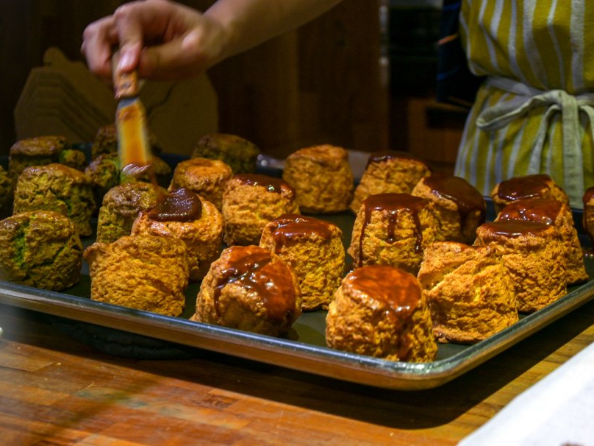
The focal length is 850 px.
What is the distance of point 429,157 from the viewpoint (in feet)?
18.5

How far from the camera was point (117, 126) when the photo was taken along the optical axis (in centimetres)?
190

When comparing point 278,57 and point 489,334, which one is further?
point 278,57

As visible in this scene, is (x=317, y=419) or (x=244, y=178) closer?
(x=317, y=419)

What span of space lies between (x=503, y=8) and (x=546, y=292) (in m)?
1.29

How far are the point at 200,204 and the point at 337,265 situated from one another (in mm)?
463

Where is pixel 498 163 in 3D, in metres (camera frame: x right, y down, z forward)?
(0.76, -0.22, 3.21)

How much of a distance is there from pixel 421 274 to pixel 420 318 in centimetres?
30

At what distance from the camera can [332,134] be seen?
624cm

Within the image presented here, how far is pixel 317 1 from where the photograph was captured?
2840 millimetres

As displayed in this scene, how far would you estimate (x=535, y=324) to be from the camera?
1744 mm

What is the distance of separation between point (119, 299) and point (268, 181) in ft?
2.63

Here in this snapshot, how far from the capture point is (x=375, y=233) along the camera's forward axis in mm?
2320

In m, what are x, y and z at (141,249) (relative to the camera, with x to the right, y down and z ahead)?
(-0.37, 0.06, 2.02)

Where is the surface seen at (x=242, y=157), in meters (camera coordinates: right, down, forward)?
(-0.21, -0.25, 3.28)

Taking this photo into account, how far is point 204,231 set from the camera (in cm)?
237

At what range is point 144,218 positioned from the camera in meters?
2.36

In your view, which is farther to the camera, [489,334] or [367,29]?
[367,29]

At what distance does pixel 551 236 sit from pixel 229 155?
1.49 m

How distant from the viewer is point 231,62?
5079 millimetres

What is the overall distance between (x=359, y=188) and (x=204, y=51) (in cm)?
95

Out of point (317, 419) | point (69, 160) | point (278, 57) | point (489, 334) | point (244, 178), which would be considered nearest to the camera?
point (317, 419)

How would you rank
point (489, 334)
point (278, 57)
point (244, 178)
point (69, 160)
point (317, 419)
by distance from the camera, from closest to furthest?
point (317, 419) → point (489, 334) → point (244, 178) → point (69, 160) → point (278, 57)
